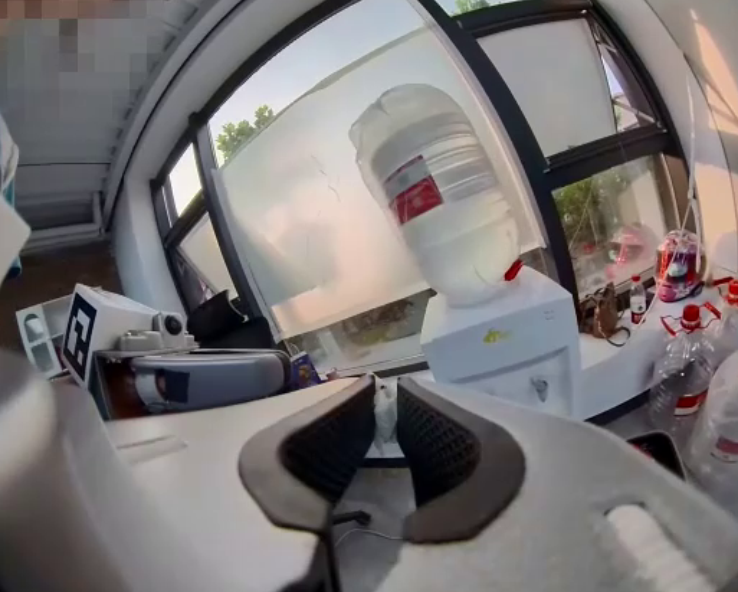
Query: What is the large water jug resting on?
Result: The white water dispenser
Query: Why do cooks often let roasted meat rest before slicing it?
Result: Resting helps the meat hold on to its juices when it is cut.
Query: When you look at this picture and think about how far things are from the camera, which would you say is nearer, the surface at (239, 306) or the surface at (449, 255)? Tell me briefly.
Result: Pretty sure it's the surface at (449, 255).
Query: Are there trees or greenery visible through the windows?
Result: Yes, some greenery is visible.
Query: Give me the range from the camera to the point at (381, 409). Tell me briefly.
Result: 10.1 centimetres or so.
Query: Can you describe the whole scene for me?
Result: A gripper with two black, textured fingers points into a bright room with large dark-framed windows and pale blinds. A water dispenser stands in front of the windows, and several clear plastic bottles are gathered on the right. On the left there is a white box with a black-and-white square marker, along with some grey and white equipment.
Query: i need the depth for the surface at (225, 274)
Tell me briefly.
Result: It's roughly 152.4 centimetres from the lens.
